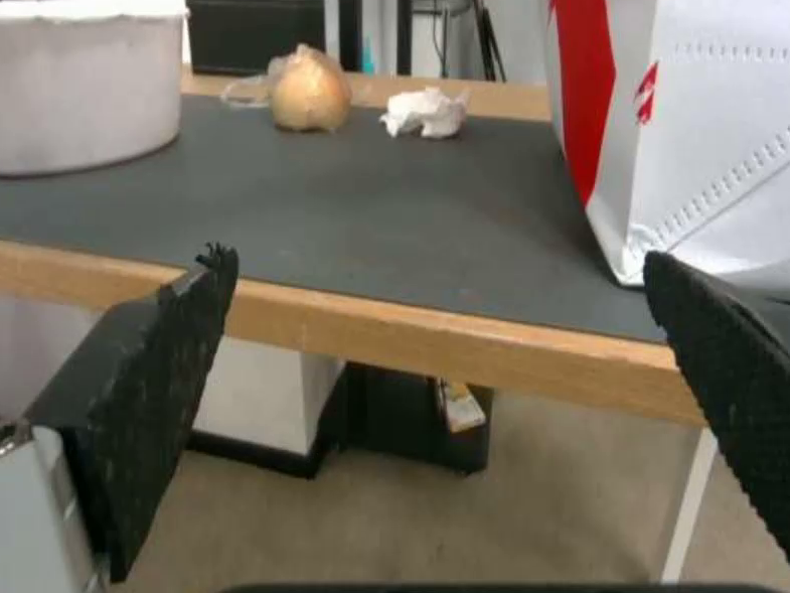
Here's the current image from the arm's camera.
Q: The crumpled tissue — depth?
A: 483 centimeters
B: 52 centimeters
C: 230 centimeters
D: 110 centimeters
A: B
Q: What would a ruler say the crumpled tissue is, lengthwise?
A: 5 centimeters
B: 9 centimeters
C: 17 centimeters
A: B
